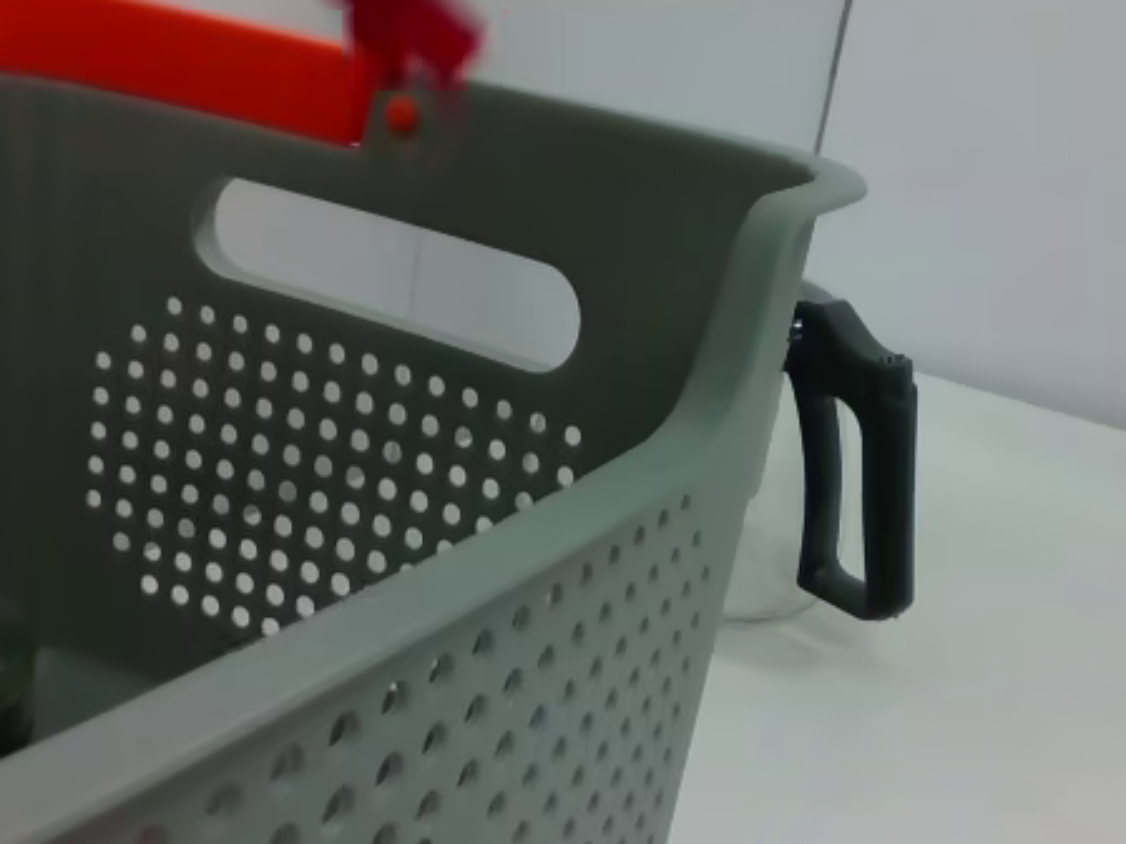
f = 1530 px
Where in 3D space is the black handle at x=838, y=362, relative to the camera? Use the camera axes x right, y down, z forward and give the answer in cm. 9.0, -3.0, 50.3
